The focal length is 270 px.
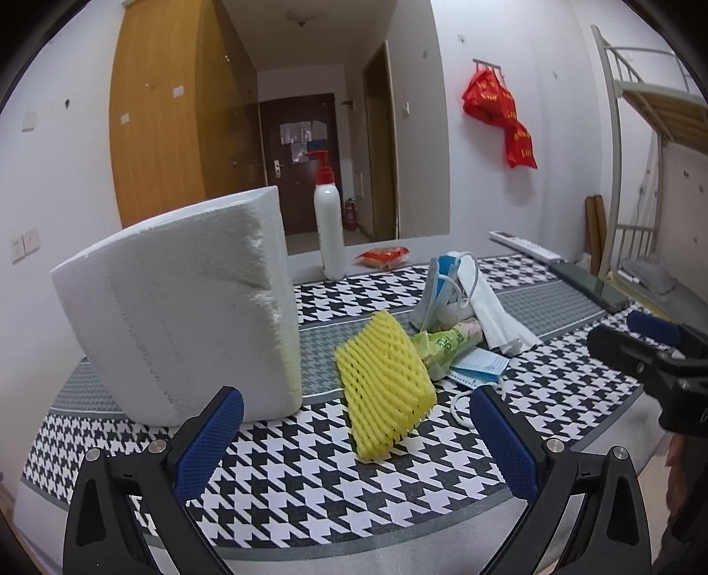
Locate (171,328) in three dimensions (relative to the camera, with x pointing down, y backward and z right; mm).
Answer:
(13, -143, -116)

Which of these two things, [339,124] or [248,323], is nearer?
[248,323]

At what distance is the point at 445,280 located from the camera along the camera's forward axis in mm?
207

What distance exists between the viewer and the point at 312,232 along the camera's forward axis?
383.7 cm

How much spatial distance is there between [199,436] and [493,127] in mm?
1710

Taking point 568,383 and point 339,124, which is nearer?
point 568,383

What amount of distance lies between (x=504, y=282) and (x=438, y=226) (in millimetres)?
1248

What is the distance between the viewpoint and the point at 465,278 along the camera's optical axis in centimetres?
26.7

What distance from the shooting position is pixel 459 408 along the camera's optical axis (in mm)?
194

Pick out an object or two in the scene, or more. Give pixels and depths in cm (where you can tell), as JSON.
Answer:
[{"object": "crumpled green wrapper", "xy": [447, 343], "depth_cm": 20.4}, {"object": "pump bottle", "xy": [328, 221], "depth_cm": 37.9}, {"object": "yellow foam net", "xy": [384, 383]}, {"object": "red packet", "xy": [384, 256], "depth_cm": 44.3}, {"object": "houndstooth tablecloth", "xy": [310, 482], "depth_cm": 15.1}, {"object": "big white foam block", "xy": [186, 305], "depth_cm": 13.9}]

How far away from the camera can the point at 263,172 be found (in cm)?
321.5

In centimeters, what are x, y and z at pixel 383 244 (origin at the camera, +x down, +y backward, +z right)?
(-13.6, -57.1, 6.0)

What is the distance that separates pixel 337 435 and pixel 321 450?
0.018m

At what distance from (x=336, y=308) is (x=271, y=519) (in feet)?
0.851

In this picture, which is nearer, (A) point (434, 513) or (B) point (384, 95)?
(A) point (434, 513)

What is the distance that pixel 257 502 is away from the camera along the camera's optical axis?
13.6 cm

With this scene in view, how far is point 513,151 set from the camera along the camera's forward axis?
115.1 cm

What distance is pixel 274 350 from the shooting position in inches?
6.58
